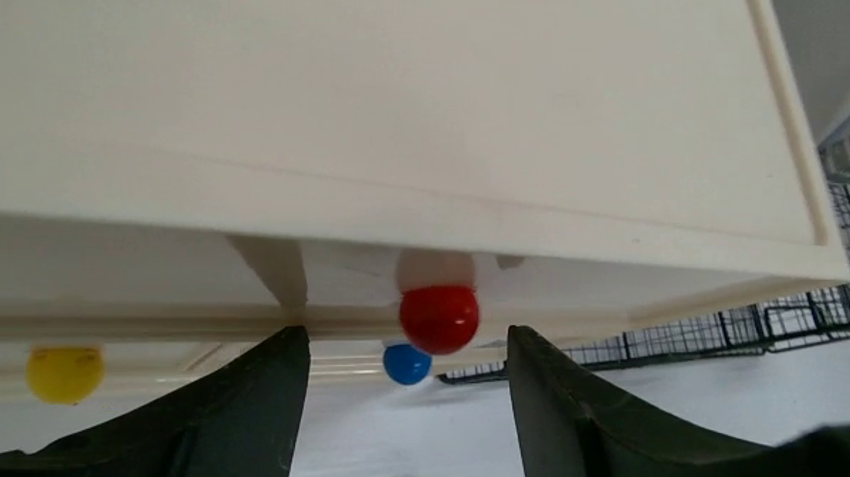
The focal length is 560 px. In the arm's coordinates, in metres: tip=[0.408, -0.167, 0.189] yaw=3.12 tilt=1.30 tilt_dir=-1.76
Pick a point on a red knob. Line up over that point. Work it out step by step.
Red knob: pixel (439, 317)
Going straight down, the gripper lands at: (403, 336)
Offset right in the image ≈ -0.006 m (measured parallel to the ground, though from here the point appears right of the landing spot)
Offset up in the image ≈ -0.002 m
Image right, in the arm's axes = (cos(yaw), sin(yaw)) = (cos(3.12), sin(3.12)) = (-1.000, 0.022)
Image up, in the arm's axes = (-sin(yaw), cos(yaw)) = (-0.022, -1.000)
Move = offset right × image right + offset up × image up = -0.006 × (-1.000, 0.022) + (-0.002) × (-0.022, -1.000) = (0.006, 0.002) m
Goal = tip + move = (0.408, -0.167) + (0.006, 0.002) = (0.414, -0.165) m
Distance to move = √(0.006² + 0.002²) = 0.006 m
Lined up to begin with (within 0.02 m)? 0.006 < 0.02, so yes
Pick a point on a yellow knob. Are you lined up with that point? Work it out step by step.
Yellow knob: pixel (67, 374)
Going straight down, the gripper lands at: (403, 336)
Offset right in the image ≈ -0.078 m
Offset up in the image ≈ -0.009 m
Image right, in the arm's axes = (cos(yaw), sin(yaw)) = (cos(3.12), sin(3.12)) = (-1.000, 0.022)
Image up, in the arm's axes = (-sin(yaw), cos(yaw)) = (-0.022, -1.000)
Move = offset right × image right + offset up × image up = -0.078 × (-1.000, 0.022) + (-0.009) × (-0.022, -1.000) = (0.078, 0.007) m
Goal = tip + move = (0.408, -0.167) + (0.078, 0.007) = (0.486, -0.160) m
Distance to move = √(0.078² + 0.007²) = 0.078 m
Lined up (within 0.02 m)? 0.078 ≥ 0.02, so no
